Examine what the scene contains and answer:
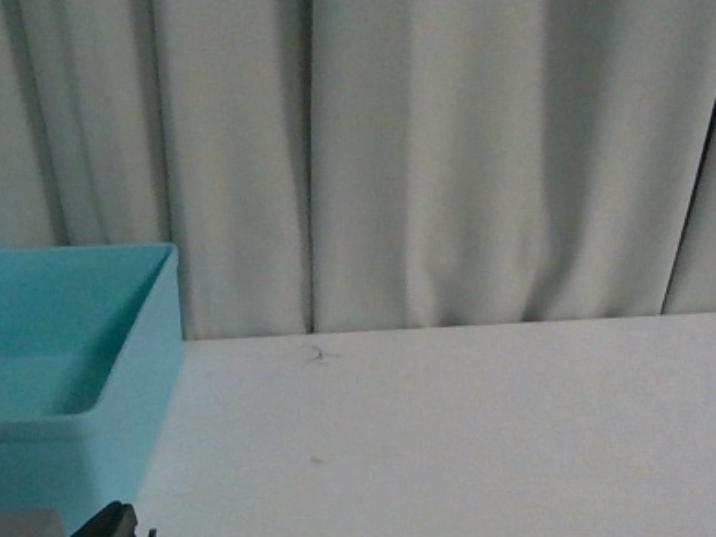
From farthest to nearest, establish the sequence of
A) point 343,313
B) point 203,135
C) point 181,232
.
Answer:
point 343,313 > point 181,232 > point 203,135

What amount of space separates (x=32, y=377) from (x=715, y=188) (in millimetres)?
580

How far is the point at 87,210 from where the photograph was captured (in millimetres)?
588

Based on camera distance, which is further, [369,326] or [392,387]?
[369,326]

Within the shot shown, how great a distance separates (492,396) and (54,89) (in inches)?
15.72

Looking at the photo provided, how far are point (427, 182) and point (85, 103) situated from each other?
0.860 ft

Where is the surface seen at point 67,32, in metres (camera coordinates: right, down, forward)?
(-0.201, -0.162, 0.518)

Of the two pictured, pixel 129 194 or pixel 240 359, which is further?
pixel 240 359

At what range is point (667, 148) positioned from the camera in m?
0.586

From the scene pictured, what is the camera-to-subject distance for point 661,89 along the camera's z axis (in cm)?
56.3

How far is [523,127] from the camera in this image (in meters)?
0.580

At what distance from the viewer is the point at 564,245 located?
637 millimetres

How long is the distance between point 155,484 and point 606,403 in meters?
0.338

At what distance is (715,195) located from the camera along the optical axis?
24.03 inches

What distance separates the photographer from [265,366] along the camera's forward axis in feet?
2.007

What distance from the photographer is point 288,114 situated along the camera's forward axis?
562 millimetres

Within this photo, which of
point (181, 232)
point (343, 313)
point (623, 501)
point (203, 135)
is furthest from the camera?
point (343, 313)

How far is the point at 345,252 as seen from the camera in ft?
2.020

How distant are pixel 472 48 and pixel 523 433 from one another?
11.05 inches

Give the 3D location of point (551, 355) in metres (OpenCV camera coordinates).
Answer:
(0.164, 0.075, 0.620)

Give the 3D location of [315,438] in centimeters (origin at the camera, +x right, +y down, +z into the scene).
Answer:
(-3.1, 12.4, 52.4)

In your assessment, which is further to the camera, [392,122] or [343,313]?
[343,313]

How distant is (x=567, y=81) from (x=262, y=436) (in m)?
0.350
